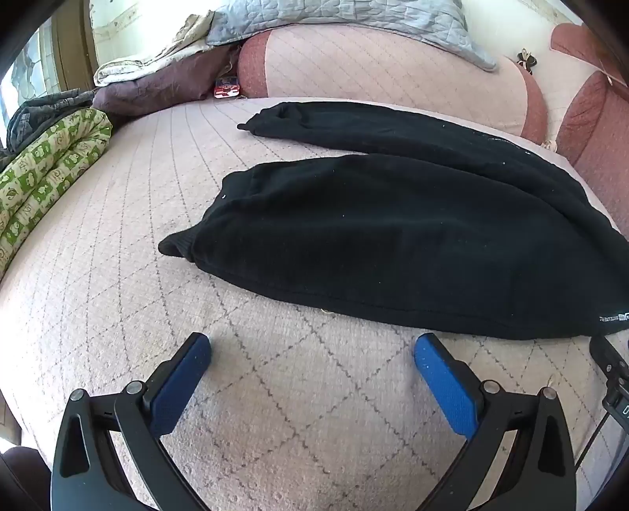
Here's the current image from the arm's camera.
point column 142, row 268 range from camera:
0.138 m
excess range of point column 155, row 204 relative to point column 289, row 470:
0.117 m
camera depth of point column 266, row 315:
0.118 m
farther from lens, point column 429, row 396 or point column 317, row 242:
Point column 317, row 242
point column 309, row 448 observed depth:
0.077 m
